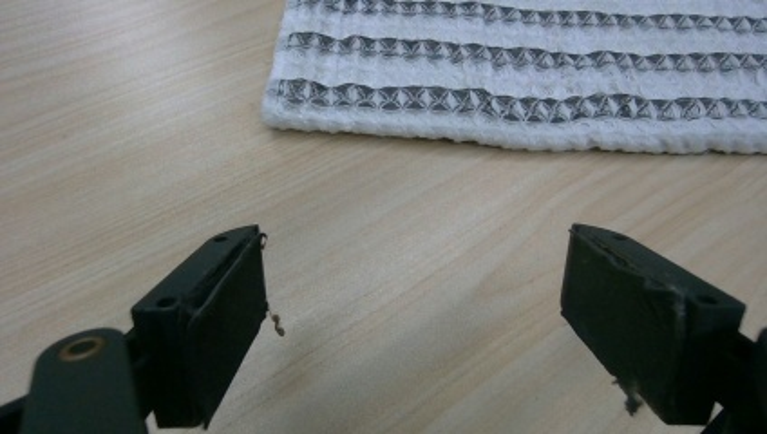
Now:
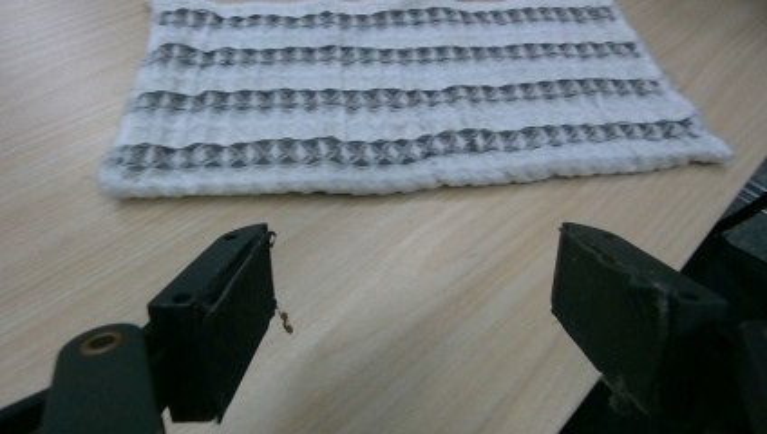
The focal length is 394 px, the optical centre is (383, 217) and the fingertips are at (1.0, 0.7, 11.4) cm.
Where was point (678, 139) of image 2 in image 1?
out of view
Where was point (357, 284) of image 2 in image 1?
[512, 233]
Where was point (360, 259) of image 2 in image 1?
[514, 209]
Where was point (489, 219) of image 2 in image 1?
[640, 187]
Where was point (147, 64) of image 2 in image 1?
[294, 6]
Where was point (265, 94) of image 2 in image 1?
[408, 44]
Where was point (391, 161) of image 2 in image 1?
[541, 119]
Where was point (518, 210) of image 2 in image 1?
[670, 181]
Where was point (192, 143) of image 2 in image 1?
[343, 84]
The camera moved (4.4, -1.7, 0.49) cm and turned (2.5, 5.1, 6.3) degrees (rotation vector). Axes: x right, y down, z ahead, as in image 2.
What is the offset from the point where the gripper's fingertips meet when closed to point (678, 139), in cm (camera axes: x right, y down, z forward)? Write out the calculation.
Same point in image 1: out of view, so can't triangulate
Depth by eye ≈ 18.4 cm
Right of the camera = (x - centre x) × depth / focal length = (678 - 383) × 18.4 / 394 = 13.8 cm
Down from the camera = (y - centre y) × depth / focal length = (139 - 217) × 18.4 / 394 = -3.6 cm
From the fingertips = (right, down, depth) - fingertips = (13.8, -3.6, 18.4) - (1.0, 0.7, 11.4) = (12.8, -4.3, 7.0) cm
Between the fingers? no
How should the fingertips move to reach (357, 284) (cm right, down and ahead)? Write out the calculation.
Same point in image 1: (512, 233)
Lens distortion: small
With the camera's turn undone = (512, 233) rotated by (-2.5, -5.1, -6.3) degrees = (476, 238)
Shift in x = 476 - 357 = 119 px
Pixels from centre = 476 - 383 = 93 px
Depth = (focal length × move right - pixels from centre × move ahead) / shift = (394 × 4.4 - 93 × 0.49) / 119 = (1733.6 - 45.57) / 119 = 1688.03 / 119 = 14.2 cm
Right of the camera = (x - centre x) × depth / focal length = (357 - 383) × 14.2 / 394 = -0.9 cm
Down from the camera = (y - centre y) × depth / focal length = (284 - 217) × 14.2 / 394 = 2.4 cm
From the fingertips = (right, down, depth) - fingertips = (-0.9, 2.4, 14.2) - (1.0, 0.7, 11.4) = (-1.9, 1.7, 2.8) cm
Between the fingers? no
